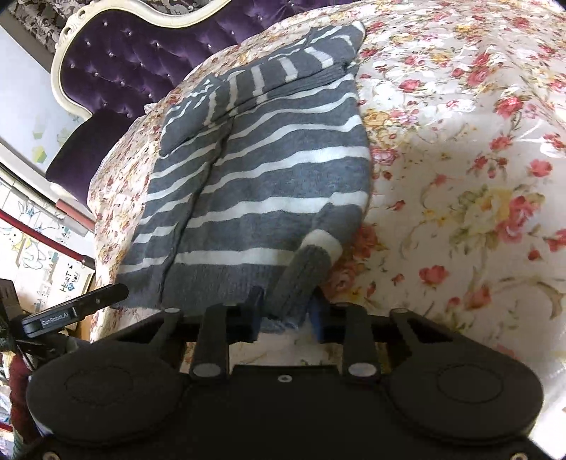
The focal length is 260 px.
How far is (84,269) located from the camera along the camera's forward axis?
1.168 m

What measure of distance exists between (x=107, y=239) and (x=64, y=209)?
0.681m

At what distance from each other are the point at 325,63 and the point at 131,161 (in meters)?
0.475

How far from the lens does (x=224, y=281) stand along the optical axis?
20.0 cm

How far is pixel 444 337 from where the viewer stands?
0.249 feet

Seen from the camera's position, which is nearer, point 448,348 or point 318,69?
point 448,348

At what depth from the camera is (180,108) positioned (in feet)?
1.470

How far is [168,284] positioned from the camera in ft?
0.754

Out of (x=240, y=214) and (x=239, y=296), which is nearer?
(x=239, y=296)

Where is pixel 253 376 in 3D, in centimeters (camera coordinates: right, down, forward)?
(-0.8, 3.7, 6.0)

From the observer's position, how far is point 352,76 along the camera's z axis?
0.242m

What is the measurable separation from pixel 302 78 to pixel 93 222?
3.567 ft

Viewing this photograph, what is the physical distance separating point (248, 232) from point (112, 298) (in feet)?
0.522

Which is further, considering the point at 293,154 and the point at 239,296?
the point at 293,154

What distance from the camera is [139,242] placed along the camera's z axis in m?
0.307

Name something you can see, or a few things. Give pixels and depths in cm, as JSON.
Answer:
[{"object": "cardigan", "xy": [254, 184], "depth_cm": 22.4}]

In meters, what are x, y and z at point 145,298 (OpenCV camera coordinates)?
(-0.148, 0.069, 0.244)

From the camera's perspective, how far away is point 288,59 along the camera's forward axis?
31.2cm
